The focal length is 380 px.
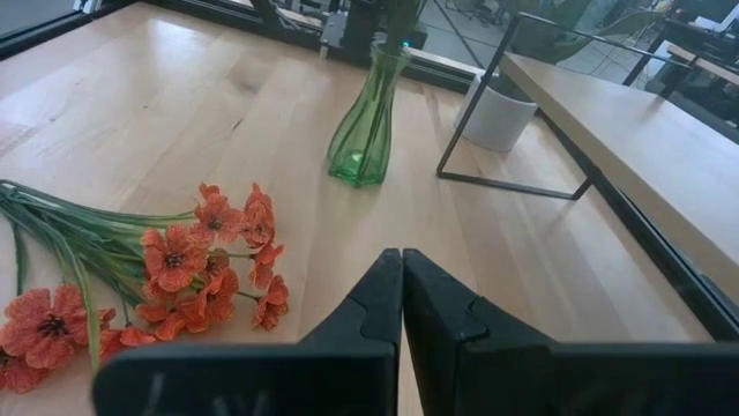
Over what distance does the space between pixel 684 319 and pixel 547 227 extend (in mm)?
148

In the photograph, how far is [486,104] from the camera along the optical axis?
49.4 centimetres

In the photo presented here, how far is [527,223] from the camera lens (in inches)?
16.14

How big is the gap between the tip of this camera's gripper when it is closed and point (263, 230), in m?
0.135

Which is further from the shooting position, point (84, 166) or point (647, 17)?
point (647, 17)

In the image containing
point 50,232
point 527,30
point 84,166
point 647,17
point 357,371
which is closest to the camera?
point 357,371

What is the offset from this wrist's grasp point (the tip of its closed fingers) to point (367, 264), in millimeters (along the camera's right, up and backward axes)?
(-13, -27, -190)

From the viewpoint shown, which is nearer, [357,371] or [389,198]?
[357,371]

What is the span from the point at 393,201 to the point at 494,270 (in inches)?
4.52

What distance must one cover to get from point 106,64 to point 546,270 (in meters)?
0.515

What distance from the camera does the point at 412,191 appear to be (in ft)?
1.293

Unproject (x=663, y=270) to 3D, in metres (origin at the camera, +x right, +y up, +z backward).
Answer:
(0.323, -0.070, -0.411)

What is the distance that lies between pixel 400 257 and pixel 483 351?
45 mm

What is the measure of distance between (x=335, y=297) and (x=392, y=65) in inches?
7.45

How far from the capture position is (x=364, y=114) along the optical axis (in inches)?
13.25

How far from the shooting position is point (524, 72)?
0.306 metres

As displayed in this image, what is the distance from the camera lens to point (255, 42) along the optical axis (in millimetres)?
582

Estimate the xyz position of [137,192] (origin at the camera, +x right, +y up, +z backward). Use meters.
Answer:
(-0.180, 0.011, -0.287)

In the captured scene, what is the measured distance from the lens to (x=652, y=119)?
0.311 metres

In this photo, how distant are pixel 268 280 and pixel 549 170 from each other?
0.449m

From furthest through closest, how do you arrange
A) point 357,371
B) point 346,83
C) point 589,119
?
1. point 346,83
2. point 589,119
3. point 357,371

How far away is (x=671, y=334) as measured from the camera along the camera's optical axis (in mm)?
337

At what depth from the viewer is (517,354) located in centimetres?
4.6

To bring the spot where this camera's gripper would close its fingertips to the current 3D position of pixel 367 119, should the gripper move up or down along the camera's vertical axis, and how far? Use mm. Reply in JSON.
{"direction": "up", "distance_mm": 97}

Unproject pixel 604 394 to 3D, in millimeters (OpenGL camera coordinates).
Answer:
(22, -18, -35)

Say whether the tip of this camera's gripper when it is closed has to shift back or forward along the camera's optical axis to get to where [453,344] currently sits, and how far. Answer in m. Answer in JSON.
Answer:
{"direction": "back", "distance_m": 0.044}

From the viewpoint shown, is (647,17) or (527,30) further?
(647,17)
